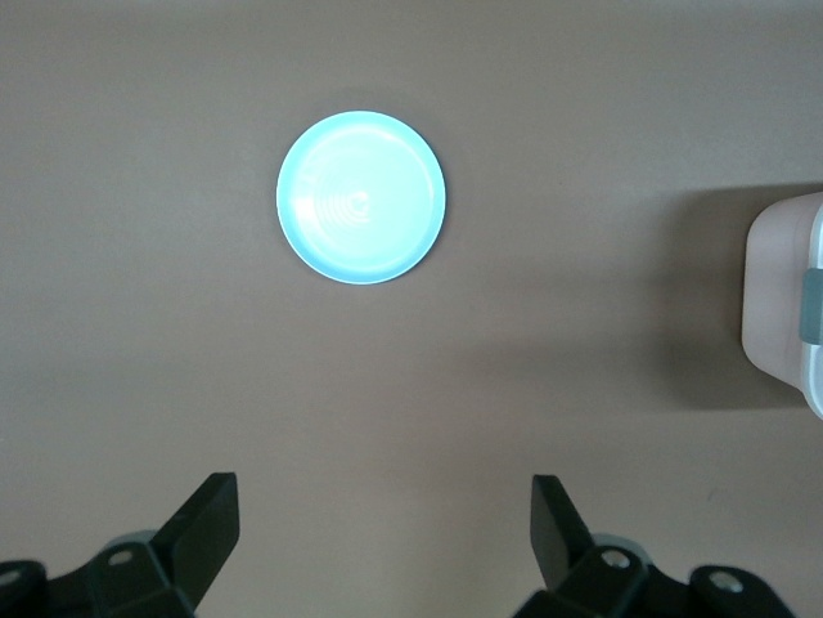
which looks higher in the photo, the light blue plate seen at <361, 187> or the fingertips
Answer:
the light blue plate seen at <361, 187>
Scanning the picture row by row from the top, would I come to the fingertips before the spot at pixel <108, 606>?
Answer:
yes
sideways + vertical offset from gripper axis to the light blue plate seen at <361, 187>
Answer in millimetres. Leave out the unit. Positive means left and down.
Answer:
50, -168
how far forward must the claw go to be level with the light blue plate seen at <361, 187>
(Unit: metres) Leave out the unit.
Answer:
0.405
